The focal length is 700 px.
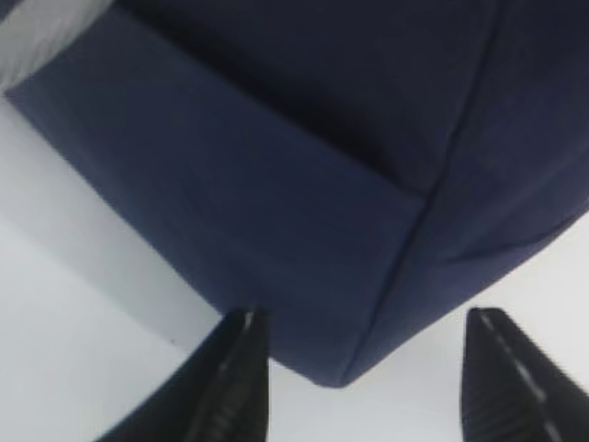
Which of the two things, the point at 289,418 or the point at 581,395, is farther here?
the point at 289,418

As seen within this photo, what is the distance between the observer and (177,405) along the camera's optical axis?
8.8 cm

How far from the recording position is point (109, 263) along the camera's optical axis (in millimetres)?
285

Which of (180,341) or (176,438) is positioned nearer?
(176,438)

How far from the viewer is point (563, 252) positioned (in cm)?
31.9

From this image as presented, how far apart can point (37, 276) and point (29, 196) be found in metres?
0.033

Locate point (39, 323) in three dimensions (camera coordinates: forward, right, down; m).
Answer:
(0.273, -0.093, 0.037)

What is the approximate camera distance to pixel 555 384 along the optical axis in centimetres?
9.0

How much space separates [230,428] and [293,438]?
18.8cm

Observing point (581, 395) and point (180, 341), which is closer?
point (581, 395)

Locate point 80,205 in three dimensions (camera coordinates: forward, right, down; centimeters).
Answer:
(29.1, -8.5, -0.7)

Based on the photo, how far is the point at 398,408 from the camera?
0.282 metres

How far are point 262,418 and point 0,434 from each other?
0.580 feet

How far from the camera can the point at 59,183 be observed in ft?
0.961

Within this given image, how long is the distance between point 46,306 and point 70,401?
1.42 inches

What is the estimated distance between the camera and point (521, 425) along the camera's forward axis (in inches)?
3.41

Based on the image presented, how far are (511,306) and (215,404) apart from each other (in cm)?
24.2

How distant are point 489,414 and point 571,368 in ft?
0.729

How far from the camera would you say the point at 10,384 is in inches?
10.43

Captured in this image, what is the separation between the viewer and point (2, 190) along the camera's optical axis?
28.9cm

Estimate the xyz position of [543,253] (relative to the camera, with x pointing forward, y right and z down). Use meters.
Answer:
(0.317, 0.115, 0.015)
